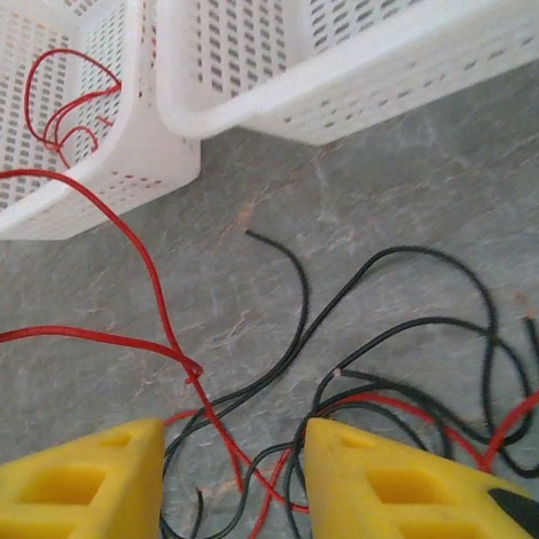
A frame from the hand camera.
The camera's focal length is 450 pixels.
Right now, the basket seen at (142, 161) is 9 inches from the gripper tips.
